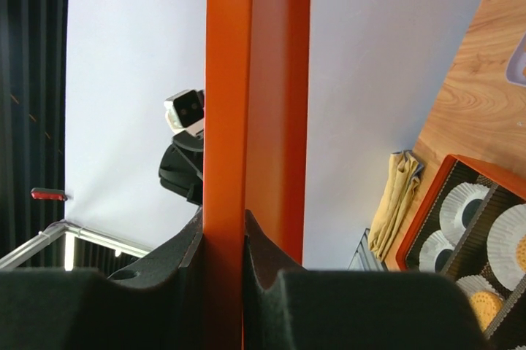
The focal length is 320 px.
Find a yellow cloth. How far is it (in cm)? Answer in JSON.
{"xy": [403, 180], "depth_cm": 65.7}
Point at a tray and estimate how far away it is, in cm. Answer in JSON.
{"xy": [519, 58], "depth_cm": 45.0}
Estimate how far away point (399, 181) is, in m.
0.661
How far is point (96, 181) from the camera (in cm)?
97.3
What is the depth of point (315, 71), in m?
0.759
